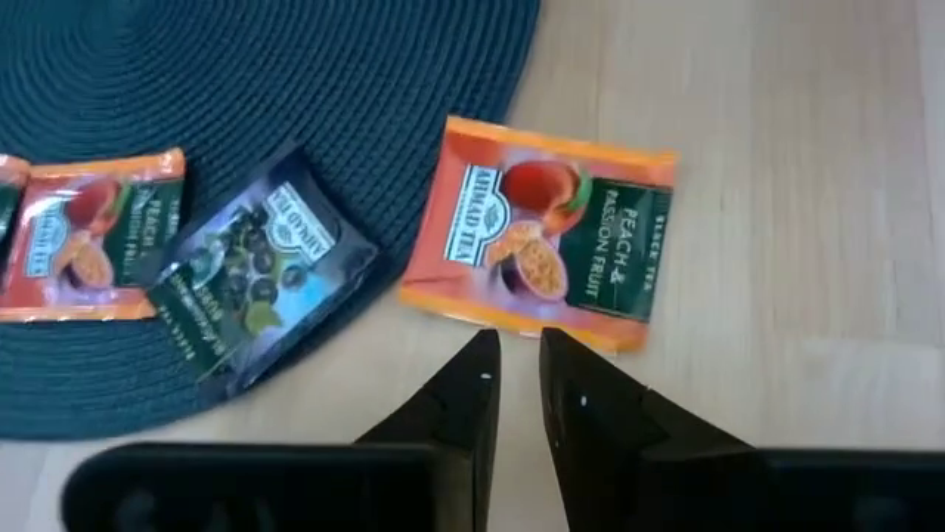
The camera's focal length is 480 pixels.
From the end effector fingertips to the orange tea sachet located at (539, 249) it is 4.9 cm.
